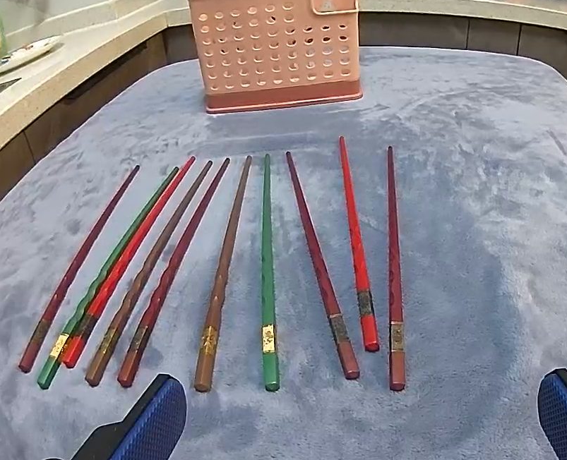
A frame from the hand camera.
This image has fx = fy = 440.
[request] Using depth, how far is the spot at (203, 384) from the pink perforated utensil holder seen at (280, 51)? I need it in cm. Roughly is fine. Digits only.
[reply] 37
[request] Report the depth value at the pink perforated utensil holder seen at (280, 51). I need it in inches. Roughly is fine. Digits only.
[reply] 18
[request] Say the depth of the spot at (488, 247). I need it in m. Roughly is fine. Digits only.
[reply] 0.26
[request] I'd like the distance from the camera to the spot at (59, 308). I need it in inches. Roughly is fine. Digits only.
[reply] 11
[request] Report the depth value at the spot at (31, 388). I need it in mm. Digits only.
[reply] 230
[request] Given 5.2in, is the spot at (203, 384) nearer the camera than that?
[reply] no
